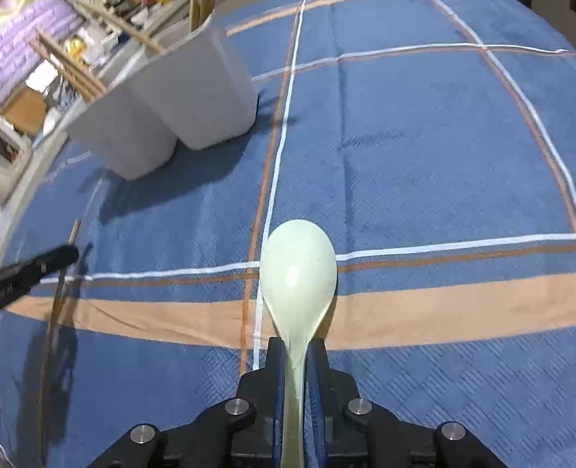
pale green spoon pixel: [299, 266]
the spot at [166, 208] distance to camera: 21.9 cm
camera-to-spot at [446, 420] distance: 9.3 cm
